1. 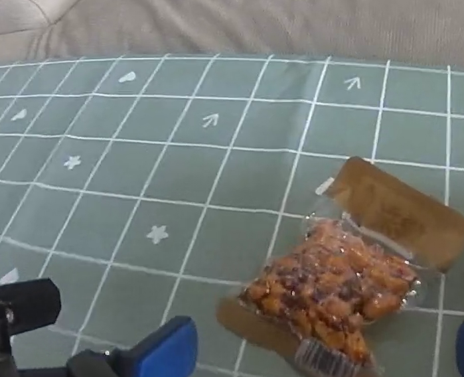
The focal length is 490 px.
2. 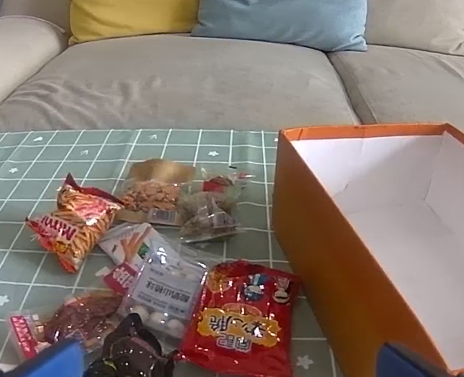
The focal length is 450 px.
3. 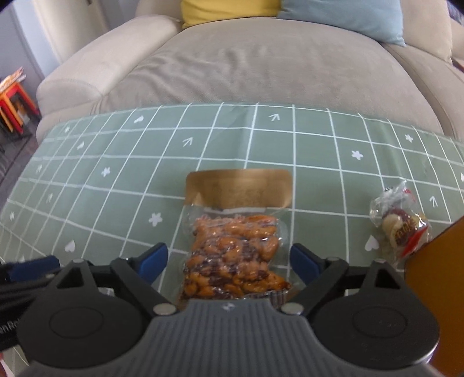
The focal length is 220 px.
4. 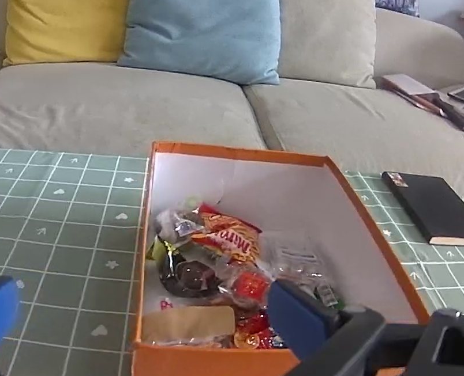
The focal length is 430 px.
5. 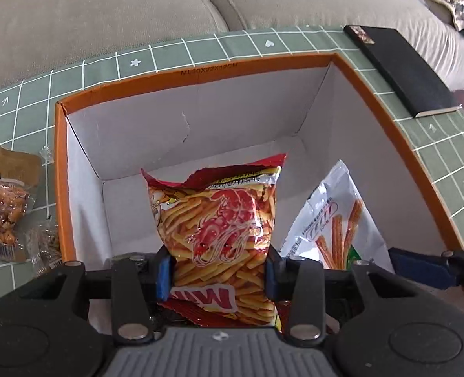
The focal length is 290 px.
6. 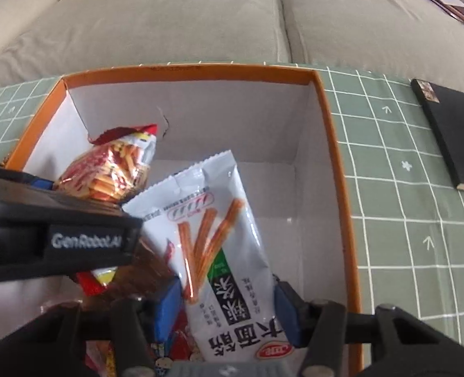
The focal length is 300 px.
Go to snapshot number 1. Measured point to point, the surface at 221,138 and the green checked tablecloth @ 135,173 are 65 mm apart.
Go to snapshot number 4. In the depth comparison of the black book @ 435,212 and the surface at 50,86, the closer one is the black book @ 435,212.
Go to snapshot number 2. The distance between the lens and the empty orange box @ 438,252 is 464 mm.
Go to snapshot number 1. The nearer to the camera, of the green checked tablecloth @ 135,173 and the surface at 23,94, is the green checked tablecloth @ 135,173.
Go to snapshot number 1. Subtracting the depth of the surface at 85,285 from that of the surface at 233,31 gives 165 mm.
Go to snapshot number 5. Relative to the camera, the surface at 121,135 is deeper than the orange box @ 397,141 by 29 mm.
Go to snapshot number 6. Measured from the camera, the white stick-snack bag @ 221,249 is 138 mm away.
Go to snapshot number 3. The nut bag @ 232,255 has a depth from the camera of 123 mm.
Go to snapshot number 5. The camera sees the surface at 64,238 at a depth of 119 mm.
